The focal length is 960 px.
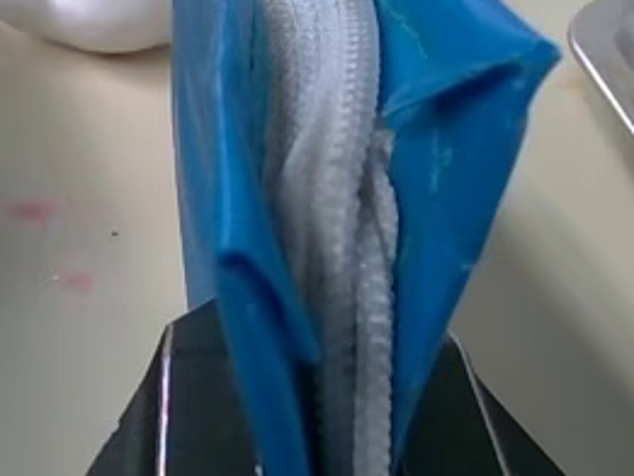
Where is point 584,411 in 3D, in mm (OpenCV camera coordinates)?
(48, 32, 181)

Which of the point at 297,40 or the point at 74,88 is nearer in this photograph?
the point at 297,40

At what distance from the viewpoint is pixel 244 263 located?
0.228 feet

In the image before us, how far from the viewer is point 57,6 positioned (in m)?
0.271

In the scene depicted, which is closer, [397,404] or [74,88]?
[397,404]

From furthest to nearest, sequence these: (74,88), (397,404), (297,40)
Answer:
(74,88)
(297,40)
(397,404)

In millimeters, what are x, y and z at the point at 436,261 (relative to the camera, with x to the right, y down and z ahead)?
(8, 2, 70)

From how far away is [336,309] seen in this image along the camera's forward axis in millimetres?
69

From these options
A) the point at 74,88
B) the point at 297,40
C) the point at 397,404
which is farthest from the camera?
the point at 74,88

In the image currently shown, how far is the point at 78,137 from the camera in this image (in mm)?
251

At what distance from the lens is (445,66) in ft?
0.256

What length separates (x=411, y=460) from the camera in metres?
0.068

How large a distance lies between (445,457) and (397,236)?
0.016m

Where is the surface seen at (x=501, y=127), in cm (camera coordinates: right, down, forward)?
(1.3, -0.8, 7.2)

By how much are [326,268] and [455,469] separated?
17mm

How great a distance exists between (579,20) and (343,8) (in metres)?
0.191

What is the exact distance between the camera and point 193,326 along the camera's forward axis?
0.083 m

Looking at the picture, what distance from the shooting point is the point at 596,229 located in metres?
0.229

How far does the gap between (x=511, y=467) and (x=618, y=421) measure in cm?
11.9

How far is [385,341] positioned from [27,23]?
0.792 feet

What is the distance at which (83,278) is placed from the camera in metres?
0.202

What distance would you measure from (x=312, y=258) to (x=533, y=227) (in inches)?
6.39
